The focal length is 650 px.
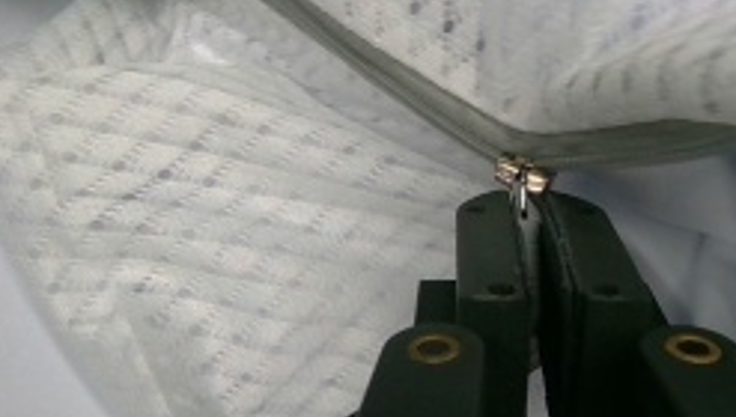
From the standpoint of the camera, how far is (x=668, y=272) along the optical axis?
123 millimetres

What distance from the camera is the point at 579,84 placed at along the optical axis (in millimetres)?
105

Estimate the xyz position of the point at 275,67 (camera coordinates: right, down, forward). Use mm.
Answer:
(-18, -29, 139)

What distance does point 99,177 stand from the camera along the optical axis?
0.433 feet

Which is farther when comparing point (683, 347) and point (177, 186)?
point (177, 186)

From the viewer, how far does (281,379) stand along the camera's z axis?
4.92 inches

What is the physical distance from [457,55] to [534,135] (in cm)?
2.1

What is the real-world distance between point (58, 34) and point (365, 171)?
0.228 feet

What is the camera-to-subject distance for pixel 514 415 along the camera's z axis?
0.076 m

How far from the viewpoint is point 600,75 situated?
10.1cm

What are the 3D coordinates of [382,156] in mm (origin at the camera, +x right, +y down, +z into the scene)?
(4, -11, 138)

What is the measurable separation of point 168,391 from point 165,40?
0.074 metres

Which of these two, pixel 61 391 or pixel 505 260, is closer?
pixel 505 260

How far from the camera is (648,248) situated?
0.405 feet

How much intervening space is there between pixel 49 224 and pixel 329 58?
0.223ft

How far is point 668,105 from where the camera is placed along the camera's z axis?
94mm

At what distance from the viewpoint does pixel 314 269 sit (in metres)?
0.130

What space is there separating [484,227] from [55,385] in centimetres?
10.1

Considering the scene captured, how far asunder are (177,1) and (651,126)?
0.102 metres

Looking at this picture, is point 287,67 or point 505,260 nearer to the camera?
point 505,260

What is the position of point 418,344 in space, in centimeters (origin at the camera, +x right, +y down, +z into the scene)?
(0.6, 1.5, 7.1)
